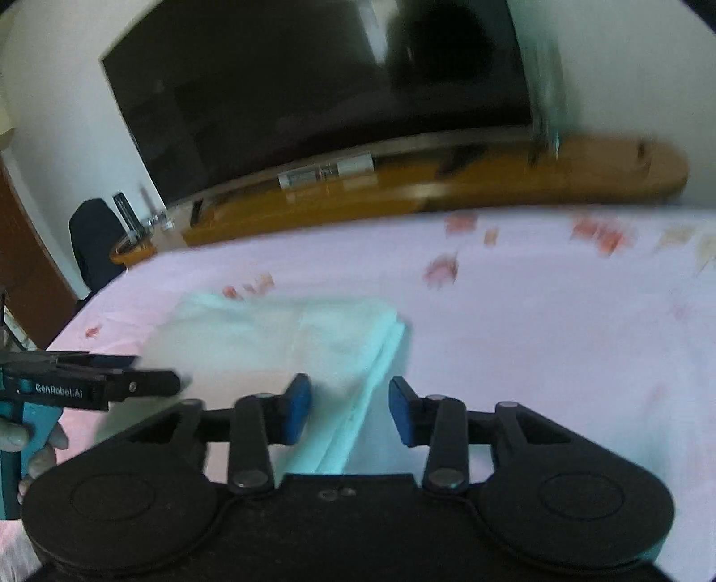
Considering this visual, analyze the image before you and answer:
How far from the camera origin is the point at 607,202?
0.477 m

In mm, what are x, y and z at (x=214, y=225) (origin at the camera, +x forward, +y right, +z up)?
(886, -401, 232)

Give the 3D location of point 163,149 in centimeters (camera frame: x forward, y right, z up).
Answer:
(88.5, -63.0, 51.9)

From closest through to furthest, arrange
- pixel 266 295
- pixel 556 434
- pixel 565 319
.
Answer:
pixel 556 434
pixel 565 319
pixel 266 295

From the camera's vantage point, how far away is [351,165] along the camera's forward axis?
31.16 inches

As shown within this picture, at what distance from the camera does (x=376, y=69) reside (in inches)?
23.42

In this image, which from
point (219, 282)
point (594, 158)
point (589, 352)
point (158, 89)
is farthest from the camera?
point (158, 89)

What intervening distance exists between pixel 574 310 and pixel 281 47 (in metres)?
0.802

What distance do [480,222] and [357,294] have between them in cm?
15.2

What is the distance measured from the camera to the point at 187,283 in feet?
1.304

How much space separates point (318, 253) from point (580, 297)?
258 millimetres

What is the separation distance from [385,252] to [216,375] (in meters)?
0.197

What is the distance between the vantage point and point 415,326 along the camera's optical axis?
0.759 ft

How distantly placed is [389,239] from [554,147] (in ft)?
2.090

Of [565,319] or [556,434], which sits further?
[565,319]

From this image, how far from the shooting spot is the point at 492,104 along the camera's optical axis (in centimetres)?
57.2

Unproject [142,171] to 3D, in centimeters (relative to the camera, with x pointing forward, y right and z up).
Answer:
(131.0, -104.4, 66.7)

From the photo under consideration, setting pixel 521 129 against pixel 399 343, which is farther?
pixel 521 129

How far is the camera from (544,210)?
305mm

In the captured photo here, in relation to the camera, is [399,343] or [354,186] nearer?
[399,343]

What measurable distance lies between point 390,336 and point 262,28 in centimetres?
80.4

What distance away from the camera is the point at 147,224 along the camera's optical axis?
4.135 ft

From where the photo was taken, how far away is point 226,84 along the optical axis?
691 millimetres
